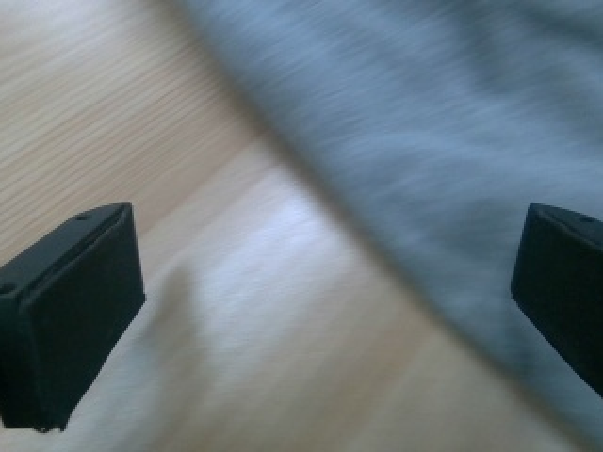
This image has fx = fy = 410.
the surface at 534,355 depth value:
4 inches
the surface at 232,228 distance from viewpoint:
5 inches
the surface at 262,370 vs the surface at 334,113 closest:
The surface at 262,370
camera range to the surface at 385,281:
4 inches
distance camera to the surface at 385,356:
4 inches
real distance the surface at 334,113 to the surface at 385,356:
3 inches
